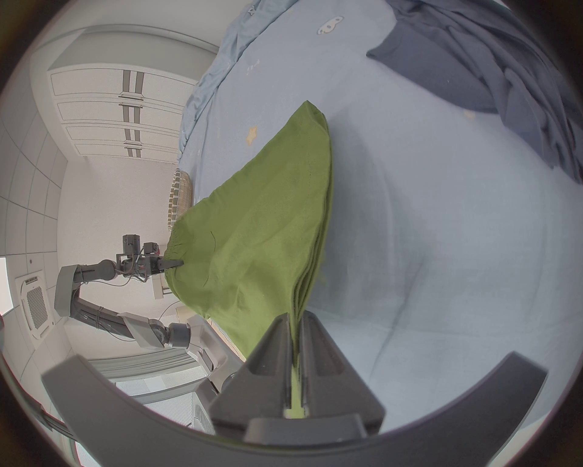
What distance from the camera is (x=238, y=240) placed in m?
0.22

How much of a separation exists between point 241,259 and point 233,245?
0.03 metres

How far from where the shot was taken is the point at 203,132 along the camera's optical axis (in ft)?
1.72

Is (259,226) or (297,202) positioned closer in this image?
(297,202)

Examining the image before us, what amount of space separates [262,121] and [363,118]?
17.6 cm

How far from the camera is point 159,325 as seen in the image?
34.2 centimetres

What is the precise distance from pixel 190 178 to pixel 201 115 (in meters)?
0.35

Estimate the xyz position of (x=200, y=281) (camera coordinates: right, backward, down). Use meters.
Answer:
(-0.194, -0.303, 0.102)

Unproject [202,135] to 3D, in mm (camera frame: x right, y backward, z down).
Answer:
(-364, -531, -404)

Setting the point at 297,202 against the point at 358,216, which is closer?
the point at 358,216

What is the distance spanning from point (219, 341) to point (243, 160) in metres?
0.45

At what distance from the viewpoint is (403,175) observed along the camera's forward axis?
9.8 cm

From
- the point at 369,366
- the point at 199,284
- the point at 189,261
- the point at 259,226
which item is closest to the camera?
the point at 369,366

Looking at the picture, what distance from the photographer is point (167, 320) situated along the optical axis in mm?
2488

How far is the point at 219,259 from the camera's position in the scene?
0.857 feet

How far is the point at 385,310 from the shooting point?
106 millimetres

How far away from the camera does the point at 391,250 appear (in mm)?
106

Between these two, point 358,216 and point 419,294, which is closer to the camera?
point 419,294

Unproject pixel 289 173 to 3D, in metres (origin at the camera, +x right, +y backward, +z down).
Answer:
(-0.002, -0.158, -0.063)

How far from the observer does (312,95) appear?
15.4 cm

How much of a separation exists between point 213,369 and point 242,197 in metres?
0.44

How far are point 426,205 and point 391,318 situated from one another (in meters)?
0.09

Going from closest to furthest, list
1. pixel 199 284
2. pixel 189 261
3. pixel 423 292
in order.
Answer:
pixel 423 292, pixel 199 284, pixel 189 261
